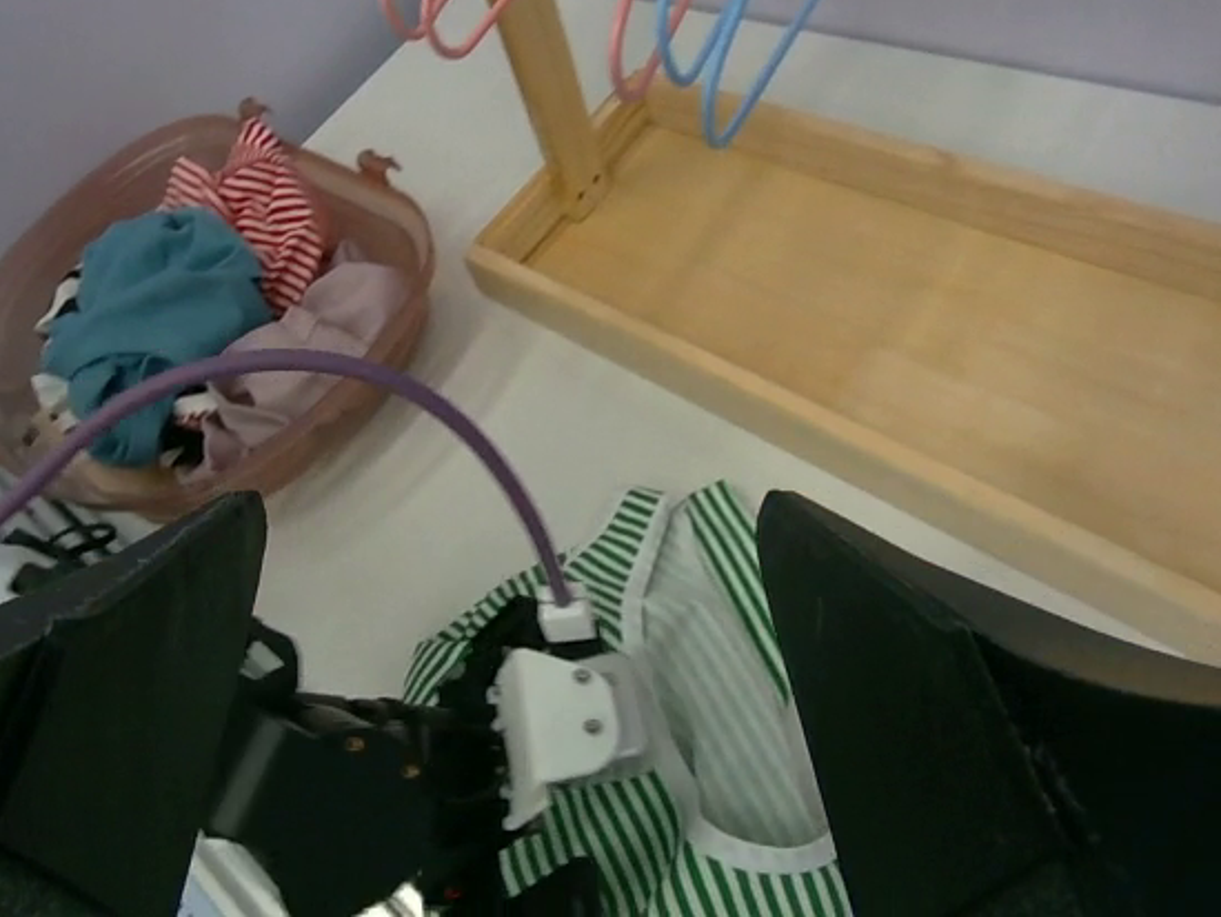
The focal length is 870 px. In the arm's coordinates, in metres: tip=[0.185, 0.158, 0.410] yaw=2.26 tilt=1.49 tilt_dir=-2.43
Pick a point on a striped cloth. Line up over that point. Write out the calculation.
Striped cloth: at (715, 829)
Going straight down, the gripper lands at: (737, 831)
Error right in the picture ≈ -0.006 m
Error up in the picture ≈ -0.004 m
Picture right, in the arm's axes = (cos(yaw), sin(yaw)) = (cos(2.26), sin(2.26)) = (-0.636, 0.772)
Picture up, in the arm's axes = (-sin(yaw), cos(yaw)) = (-0.772, -0.636)
Move = error right × picture right + error up × picture up = -0.006 × (-0.636, 0.772) + (-0.004) × (-0.772, -0.636) = (0.007, -0.002) m
Goal = tip + move = (0.185, 0.158) + (0.007, -0.002) = (0.192, 0.156) m
Length of the move = √(0.007² + (-0.002)²) = 0.007 m
Lined up already (within 0.02 m)? 0.007 < 0.02, so yes
